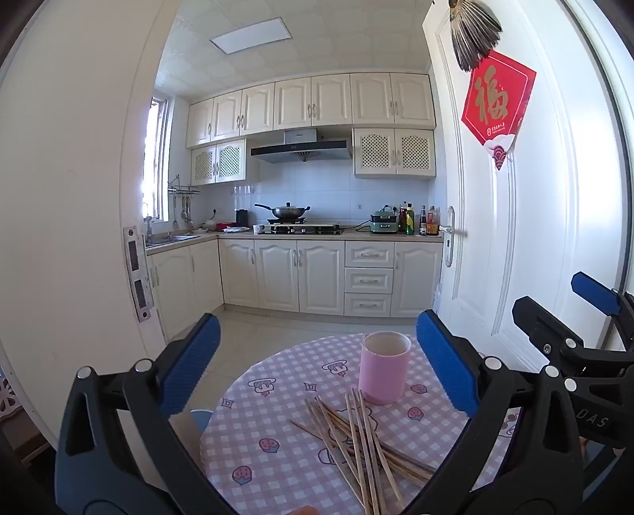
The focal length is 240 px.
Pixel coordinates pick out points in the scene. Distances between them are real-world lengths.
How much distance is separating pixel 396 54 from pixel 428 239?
1.586 metres

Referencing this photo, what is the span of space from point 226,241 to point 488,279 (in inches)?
82.12

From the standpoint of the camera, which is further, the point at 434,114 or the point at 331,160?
the point at 331,160

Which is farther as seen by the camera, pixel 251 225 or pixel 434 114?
pixel 251 225

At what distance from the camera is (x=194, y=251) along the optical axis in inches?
72.58

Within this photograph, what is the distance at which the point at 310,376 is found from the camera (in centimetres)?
42.1

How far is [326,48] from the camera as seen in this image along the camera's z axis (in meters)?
1.505

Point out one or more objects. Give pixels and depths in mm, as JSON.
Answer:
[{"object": "red paper sign", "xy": [497, 103], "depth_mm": 472}, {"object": "empty pink cup", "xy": [383, 366], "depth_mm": 321}, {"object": "stove", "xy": [300, 227], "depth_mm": 2162}, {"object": "pink checked cloth", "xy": [277, 415], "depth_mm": 313}, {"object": "open white door", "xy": [515, 237], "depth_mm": 500}]

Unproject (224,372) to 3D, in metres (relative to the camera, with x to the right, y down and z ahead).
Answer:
(-0.609, 0.822, 1.331)

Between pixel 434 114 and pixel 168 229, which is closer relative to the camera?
pixel 434 114

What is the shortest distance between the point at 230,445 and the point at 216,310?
2125 millimetres

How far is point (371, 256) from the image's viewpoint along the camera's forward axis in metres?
1.929

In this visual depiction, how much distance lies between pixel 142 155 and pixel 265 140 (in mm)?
2223

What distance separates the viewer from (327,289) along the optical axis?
2.050 meters

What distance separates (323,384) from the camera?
15.59 inches

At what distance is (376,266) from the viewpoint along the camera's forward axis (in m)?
1.932

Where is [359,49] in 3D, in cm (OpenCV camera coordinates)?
(32.9, -156.7, 148.8)

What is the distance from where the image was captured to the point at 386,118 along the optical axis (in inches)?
73.36
